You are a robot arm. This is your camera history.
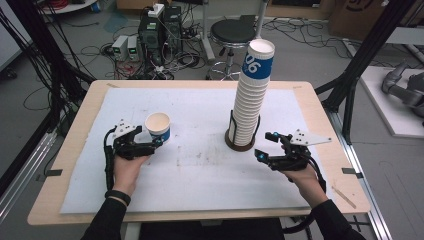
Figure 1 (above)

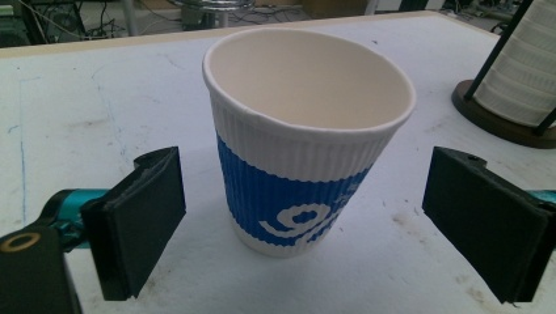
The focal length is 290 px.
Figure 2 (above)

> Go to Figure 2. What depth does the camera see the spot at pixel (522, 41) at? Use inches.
The camera is 9.3 inches from the spot at pixel (522, 41).
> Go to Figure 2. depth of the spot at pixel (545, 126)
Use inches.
9.5 inches or so.
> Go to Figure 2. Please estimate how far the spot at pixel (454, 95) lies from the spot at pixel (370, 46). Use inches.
Approximately 5.5 inches.
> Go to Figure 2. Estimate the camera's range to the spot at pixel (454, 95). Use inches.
Roughly 11.7 inches from the viewpoint.
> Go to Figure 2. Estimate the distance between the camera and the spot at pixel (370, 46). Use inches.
The camera is 15.3 inches from the spot at pixel (370, 46).
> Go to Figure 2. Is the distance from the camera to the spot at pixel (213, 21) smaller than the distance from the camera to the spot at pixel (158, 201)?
No
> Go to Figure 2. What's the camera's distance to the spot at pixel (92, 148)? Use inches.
Roughly 7.5 inches.
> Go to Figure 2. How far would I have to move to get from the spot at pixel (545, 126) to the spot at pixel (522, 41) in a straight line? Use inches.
roughly 3.0 inches
